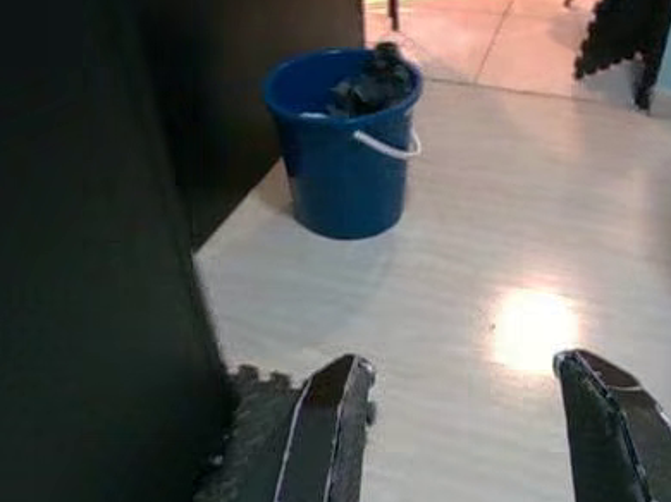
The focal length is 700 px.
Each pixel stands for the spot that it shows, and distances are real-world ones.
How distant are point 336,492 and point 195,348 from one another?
809mm

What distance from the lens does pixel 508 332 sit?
115.4 cm

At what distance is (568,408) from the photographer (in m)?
0.10

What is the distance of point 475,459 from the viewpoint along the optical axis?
3.207 feet

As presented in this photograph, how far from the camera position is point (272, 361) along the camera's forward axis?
114.2cm

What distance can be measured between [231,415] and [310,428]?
3.120 feet

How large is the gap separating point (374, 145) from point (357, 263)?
23.6 centimetres

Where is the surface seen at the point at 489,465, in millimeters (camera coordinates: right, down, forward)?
(215, 299, 968)

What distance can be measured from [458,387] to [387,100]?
0.56 metres

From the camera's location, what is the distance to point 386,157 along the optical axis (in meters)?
1.24

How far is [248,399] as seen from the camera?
1072 millimetres

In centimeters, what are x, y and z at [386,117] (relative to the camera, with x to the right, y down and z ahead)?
(8.7, -22.2, 118.7)

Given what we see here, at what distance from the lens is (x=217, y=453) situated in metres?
0.98

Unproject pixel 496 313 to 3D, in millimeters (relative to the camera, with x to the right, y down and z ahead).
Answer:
(275, 108, 1187)

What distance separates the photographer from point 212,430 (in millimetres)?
957

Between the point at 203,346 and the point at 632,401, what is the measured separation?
83.3cm

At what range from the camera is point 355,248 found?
133.9cm
